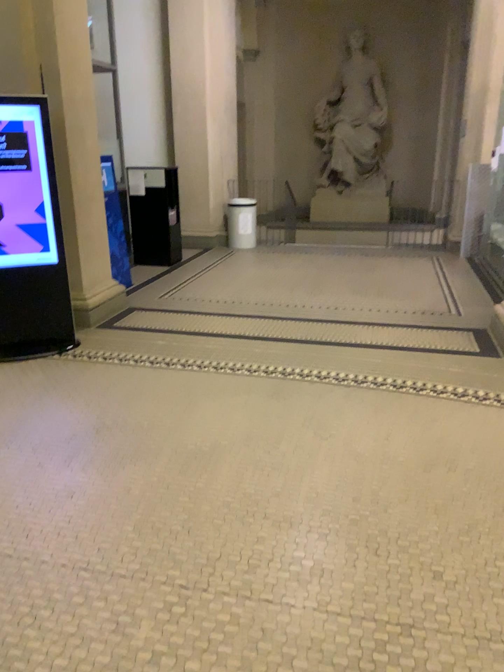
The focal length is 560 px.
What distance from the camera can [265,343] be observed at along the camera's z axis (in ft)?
14.3

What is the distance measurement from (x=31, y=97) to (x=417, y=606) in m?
4.23

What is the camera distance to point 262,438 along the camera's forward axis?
118 inches

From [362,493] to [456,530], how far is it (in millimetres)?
422

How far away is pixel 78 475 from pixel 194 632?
44.1 inches

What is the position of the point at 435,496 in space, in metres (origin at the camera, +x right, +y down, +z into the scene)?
(0.82, 0.75, 2.48)

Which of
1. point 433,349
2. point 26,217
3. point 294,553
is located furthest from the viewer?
point 433,349

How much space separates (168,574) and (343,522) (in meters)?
0.75

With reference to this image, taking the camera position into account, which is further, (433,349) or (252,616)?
(433,349)

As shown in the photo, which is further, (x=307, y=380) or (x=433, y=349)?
(x=433, y=349)

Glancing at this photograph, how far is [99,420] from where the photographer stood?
126 inches

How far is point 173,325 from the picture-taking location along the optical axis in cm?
477

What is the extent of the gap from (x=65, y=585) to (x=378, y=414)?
1943 mm

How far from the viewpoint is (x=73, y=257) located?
14.6 feet

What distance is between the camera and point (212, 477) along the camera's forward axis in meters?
2.63

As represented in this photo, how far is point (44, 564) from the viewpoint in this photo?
2.08 meters

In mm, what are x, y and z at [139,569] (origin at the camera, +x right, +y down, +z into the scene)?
(-411, 887, 2049)

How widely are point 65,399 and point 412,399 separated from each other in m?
2.16

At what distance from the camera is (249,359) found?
4.04 metres

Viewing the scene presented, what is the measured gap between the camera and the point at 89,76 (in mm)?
4641

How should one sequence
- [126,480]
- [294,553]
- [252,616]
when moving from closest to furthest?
[252,616] → [294,553] → [126,480]

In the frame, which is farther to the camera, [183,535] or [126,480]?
[126,480]

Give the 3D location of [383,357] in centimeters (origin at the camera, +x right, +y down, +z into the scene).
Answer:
(98, 21, 414)
